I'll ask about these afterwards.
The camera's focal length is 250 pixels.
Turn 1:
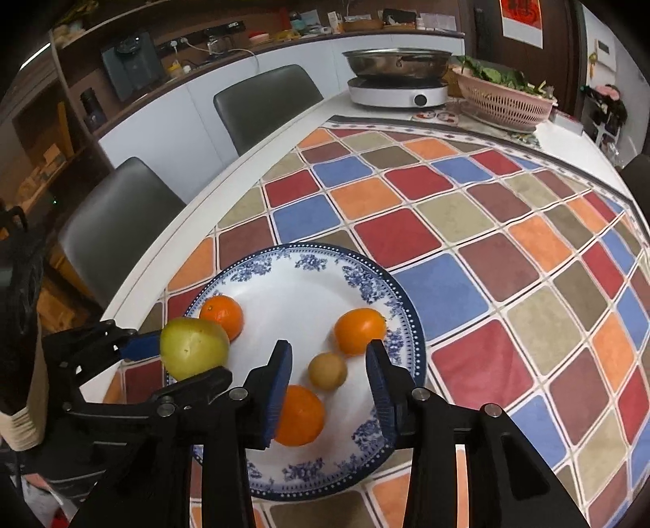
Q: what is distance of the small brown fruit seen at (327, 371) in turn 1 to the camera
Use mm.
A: 152 millimetres.
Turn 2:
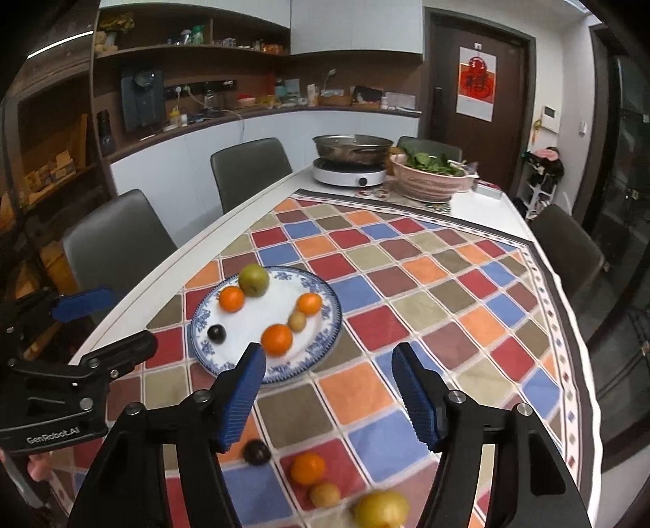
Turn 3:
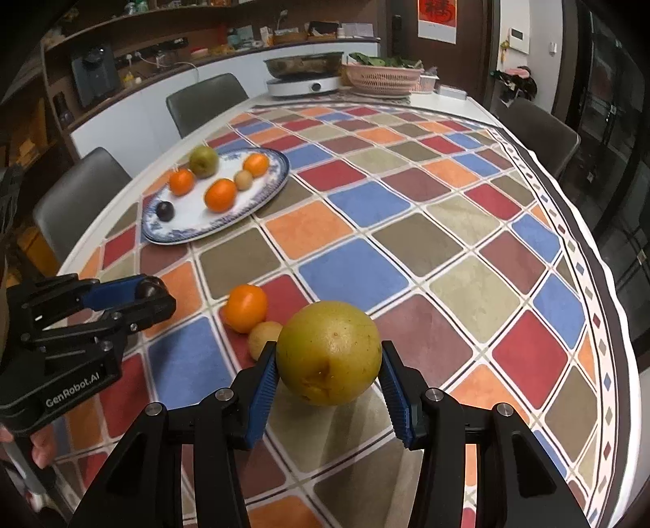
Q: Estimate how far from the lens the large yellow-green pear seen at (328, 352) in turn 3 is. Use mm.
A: 88 millimetres.
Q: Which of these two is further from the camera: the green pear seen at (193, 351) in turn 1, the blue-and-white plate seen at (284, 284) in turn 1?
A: The blue-and-white plate.
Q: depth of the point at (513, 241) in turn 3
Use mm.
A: 215 millimetres.
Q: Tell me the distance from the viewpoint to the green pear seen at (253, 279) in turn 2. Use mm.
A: 351 millimetres.
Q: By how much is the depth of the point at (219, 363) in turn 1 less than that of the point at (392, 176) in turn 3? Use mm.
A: 149 millimetres.
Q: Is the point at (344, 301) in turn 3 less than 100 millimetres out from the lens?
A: No.
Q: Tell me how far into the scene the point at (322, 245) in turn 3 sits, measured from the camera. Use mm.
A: 222 millimetres.
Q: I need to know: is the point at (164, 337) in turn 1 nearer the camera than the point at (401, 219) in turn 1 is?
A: Yes.
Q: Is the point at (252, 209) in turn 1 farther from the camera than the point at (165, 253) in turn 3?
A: Yes.
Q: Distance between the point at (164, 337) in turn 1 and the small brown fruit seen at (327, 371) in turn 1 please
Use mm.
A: 106 millimetres.
